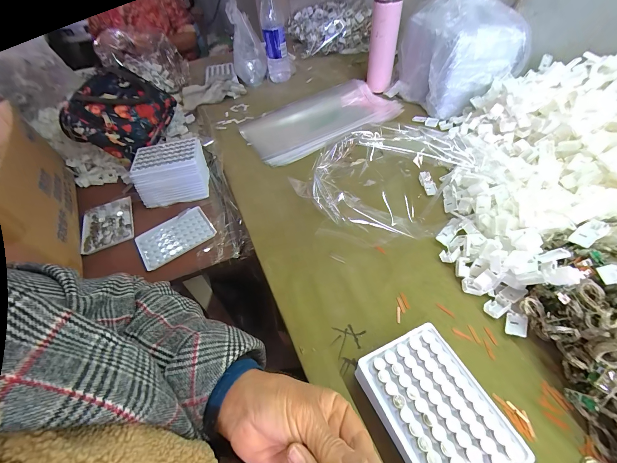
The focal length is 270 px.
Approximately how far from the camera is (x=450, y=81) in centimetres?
54.2

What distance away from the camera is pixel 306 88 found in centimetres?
78.9

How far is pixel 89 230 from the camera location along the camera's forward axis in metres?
0.528

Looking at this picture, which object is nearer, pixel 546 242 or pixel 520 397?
pixel 520 397

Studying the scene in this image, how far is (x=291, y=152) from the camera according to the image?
22.11 inches

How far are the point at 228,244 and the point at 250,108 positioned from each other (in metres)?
0.432

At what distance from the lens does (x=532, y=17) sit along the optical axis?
0.528 m

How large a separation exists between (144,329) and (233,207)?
0.294 metres

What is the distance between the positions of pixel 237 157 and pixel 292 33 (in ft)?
2.395

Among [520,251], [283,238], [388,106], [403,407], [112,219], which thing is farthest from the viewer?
[388,106]

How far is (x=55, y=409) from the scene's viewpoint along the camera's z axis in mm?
143

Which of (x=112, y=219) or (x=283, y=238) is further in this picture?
(x=112, y=219)

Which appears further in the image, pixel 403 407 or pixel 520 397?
pixel 520 397

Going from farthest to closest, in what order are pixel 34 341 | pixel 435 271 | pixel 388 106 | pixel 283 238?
pixel 388 106
pixel 283 238
pixel 435 271
pixel 34 341

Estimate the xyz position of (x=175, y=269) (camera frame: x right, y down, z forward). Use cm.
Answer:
(-23.0, 6.5, 47.0)

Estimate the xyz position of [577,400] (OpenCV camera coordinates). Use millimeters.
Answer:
(240, 151, 243)

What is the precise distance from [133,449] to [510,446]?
0.955 feet

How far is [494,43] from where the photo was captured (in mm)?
501

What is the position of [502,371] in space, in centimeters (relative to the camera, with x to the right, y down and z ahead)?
(21.1, 15.2, 29.7)

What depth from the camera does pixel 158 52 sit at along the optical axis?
1.023m

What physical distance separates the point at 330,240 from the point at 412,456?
0.259 m

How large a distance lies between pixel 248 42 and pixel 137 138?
476 mm

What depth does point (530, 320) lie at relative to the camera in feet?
1.024
